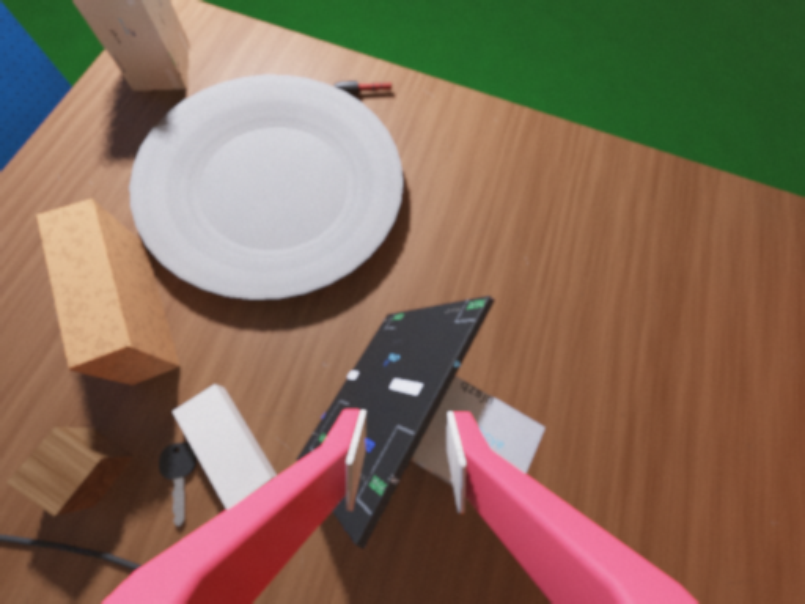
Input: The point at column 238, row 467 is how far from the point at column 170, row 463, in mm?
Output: Roughly 46 millimetres.
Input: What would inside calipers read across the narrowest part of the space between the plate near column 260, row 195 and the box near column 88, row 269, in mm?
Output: Roughly 4 millimetres.
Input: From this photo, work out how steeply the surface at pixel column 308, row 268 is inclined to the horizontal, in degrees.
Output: Roughly 15 deg.
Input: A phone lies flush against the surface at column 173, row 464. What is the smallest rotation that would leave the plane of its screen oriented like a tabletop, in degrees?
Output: Roughly 0 deg.
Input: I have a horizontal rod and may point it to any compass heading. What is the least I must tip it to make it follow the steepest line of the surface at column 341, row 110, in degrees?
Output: Roughly 15 deg.
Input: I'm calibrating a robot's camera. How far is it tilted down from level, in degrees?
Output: Roughly 70 deg.
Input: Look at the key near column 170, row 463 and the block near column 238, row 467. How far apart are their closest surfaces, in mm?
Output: Roughly 4 millimetres.
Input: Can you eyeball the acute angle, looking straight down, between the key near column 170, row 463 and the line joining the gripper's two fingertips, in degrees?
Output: Roughly 78 deg.
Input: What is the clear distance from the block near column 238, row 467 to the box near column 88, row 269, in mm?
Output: Roughly 29 millimetres.
